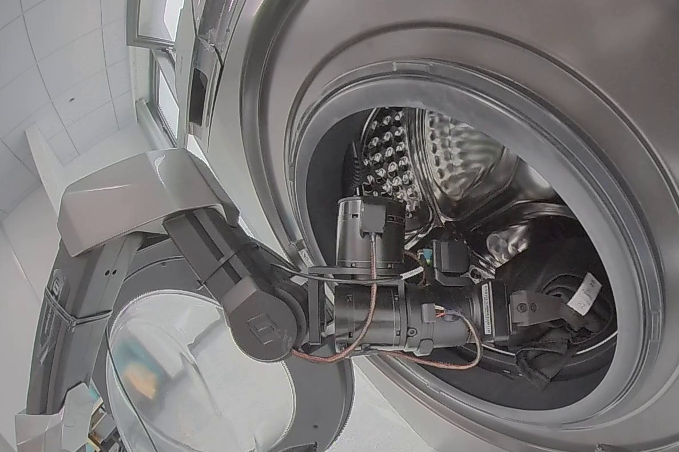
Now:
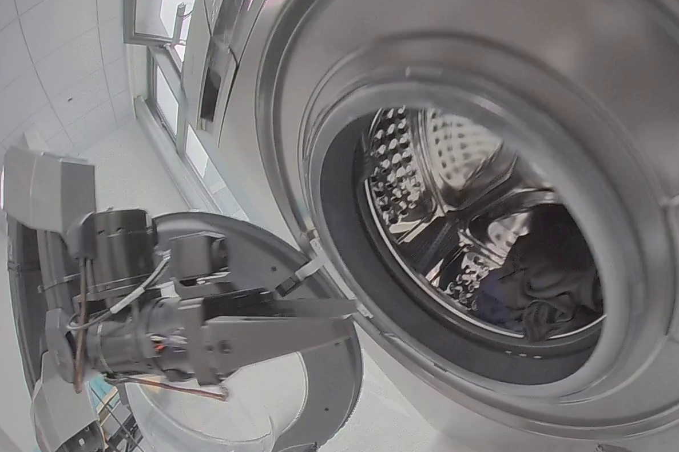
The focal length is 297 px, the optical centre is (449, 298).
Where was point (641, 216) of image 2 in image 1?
[664, 232]
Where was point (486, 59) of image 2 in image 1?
[485, 47]
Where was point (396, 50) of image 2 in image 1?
[384, 40]
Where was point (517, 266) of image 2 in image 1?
[520, 282]
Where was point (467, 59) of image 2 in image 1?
[463, 48]
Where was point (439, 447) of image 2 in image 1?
out of view
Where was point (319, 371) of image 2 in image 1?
[307, 387]
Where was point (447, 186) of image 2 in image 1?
[444, 196]
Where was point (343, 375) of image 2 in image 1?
[333, 391]
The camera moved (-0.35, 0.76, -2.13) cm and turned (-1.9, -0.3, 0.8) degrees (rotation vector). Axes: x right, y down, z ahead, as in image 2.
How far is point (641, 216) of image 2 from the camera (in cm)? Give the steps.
Match in image 1: (664, 232)
Lens distortion: too large to triangulate
Estimated depth ≈ 12.2 cm
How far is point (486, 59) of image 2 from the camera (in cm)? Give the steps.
Match in image 1: (485, 47)
Lens distortion: too large to triangulate
Estimated depth ≈ 11.2 cm
